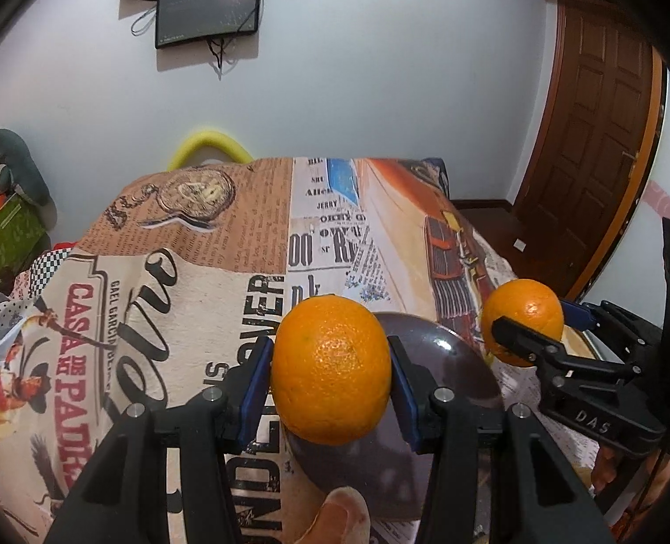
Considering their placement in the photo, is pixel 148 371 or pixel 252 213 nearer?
pixel 148 371

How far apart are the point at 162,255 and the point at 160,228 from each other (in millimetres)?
62

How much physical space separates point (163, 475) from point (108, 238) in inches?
14.51

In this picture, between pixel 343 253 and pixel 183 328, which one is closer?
pixel 183 328

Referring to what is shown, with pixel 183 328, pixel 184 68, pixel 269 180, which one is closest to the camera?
pixel 183 328

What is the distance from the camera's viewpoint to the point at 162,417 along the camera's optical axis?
0.063 m

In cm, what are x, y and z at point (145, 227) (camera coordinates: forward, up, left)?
(30.0, 6.1, 25.8)

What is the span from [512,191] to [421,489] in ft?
7.434

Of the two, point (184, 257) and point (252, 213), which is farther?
point (252, 213)

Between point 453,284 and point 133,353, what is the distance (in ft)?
1.210

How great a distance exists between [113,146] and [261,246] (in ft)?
3.557

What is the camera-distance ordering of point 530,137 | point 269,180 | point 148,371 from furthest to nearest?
point 530,137 → point 269,180 → point 148,371

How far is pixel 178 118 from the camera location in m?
0.846

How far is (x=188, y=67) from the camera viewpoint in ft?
2.336

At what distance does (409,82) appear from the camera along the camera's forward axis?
3.428 feet

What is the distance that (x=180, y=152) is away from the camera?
0.920 meters

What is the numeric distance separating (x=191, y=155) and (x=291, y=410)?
117.3 centimetres

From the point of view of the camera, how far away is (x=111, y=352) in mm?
195

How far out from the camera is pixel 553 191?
1.396 meters

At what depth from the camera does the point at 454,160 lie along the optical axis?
1458 millimetres

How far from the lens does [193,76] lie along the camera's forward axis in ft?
2.463

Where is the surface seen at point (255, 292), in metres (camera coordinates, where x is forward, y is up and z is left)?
(0.293, -0.023, 0.089)

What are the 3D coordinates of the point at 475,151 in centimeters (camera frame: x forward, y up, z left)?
(144.8, 77.8, -90.6)
